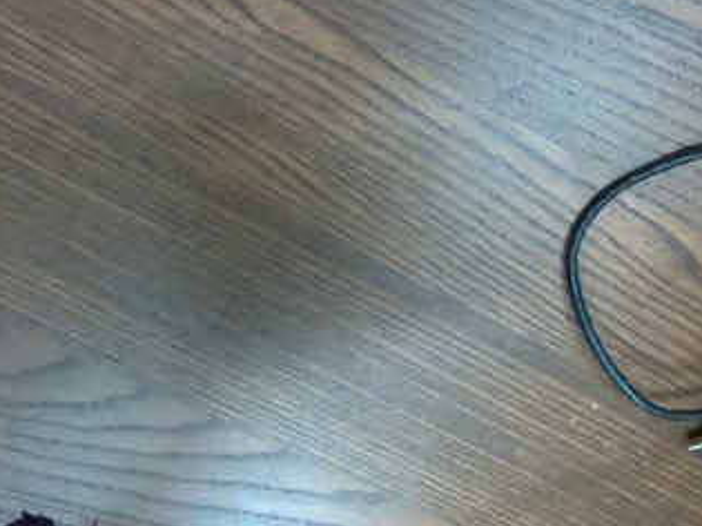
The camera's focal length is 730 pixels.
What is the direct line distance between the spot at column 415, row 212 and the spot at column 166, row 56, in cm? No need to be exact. approx. 11 centimeters
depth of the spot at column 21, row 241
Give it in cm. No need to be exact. approx. 29 centimeters
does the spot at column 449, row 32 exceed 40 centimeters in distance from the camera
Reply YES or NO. NO
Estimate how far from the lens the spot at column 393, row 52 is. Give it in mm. approx. 272 millimeters
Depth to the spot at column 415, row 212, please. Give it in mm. approx. 286 millimeters
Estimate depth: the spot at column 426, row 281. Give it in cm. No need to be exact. approx. 29 centimeters
